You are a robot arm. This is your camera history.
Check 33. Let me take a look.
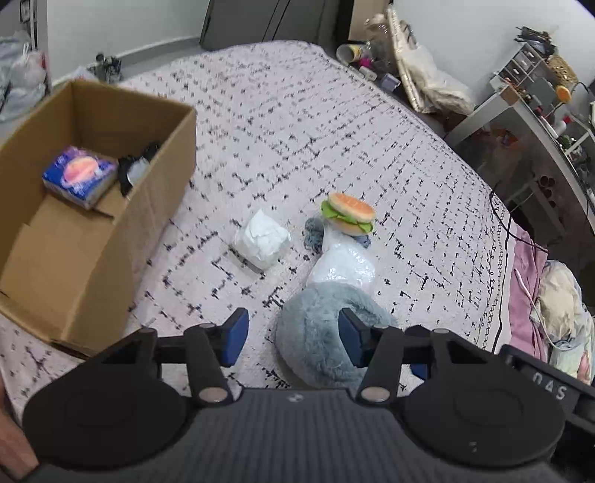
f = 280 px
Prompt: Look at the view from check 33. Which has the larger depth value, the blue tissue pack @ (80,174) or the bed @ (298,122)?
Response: the bed

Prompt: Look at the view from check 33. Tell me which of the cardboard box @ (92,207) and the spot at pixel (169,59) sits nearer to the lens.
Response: the cardboard box @ (92,207)

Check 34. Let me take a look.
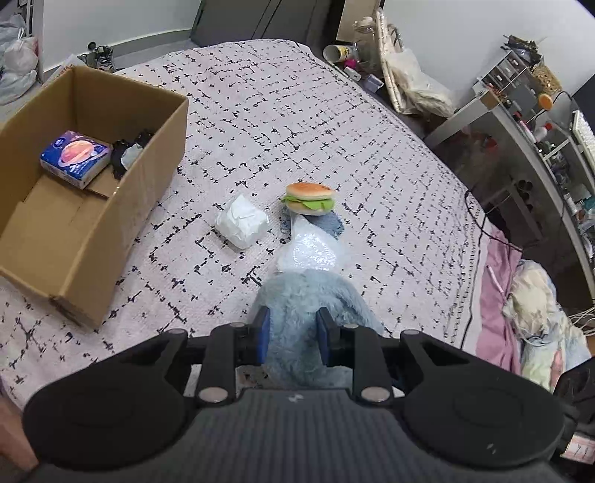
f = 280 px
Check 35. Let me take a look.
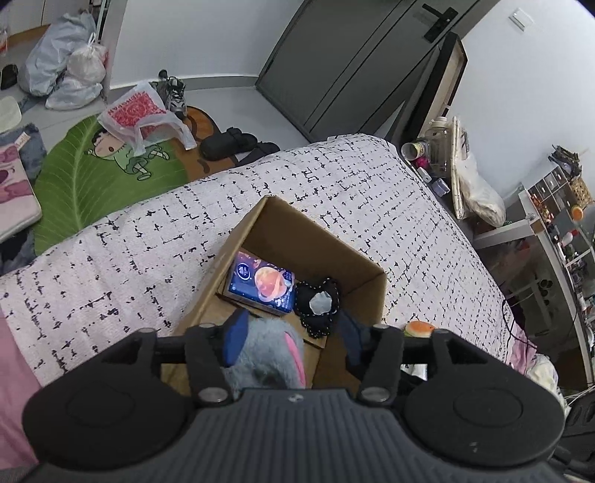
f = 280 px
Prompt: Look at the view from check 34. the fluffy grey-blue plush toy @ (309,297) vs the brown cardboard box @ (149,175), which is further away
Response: the brown cardboard box

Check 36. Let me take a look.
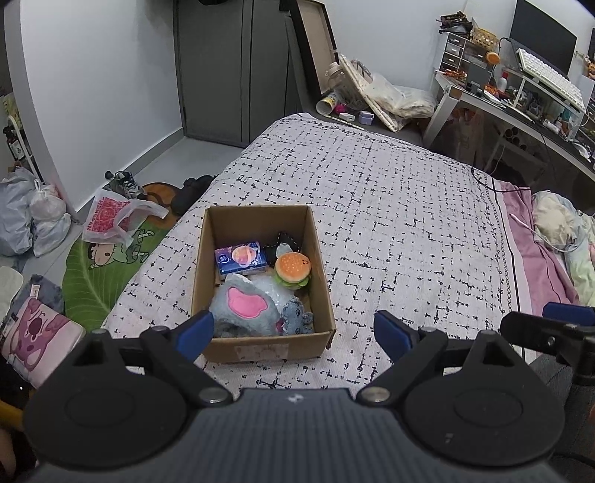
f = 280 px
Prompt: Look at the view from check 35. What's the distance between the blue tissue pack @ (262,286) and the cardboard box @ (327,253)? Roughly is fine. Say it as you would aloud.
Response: seventy-seven millimetres

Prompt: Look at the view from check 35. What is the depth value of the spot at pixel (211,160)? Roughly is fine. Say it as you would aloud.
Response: nine hundred eighty-nine millimetres

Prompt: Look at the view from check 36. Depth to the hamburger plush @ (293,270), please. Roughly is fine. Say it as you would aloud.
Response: three hundred seventy-four millimetres

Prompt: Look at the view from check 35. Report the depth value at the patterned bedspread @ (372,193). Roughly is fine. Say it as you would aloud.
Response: five hundred thirty-two millimetres

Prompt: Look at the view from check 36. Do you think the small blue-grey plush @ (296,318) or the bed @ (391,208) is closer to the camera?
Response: the small blue-grey plush

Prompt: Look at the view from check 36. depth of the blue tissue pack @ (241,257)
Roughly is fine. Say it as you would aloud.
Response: four hundred thirteen millimetres

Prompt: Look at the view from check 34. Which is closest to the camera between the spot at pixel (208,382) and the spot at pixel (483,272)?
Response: the spot at pixel (208,382)

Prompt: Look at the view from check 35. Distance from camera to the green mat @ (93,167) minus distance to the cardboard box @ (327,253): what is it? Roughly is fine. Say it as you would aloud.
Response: four hundred twenty-eight millimetres

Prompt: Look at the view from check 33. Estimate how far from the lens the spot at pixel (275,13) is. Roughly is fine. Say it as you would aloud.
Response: nine hundred fifty millimetres

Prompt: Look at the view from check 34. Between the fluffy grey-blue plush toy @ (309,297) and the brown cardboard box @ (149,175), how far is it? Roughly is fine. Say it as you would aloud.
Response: one hundred fifty-two millimetres

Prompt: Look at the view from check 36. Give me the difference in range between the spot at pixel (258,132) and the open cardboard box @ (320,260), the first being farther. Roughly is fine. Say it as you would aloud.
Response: one thousand one hundred forty millimetres

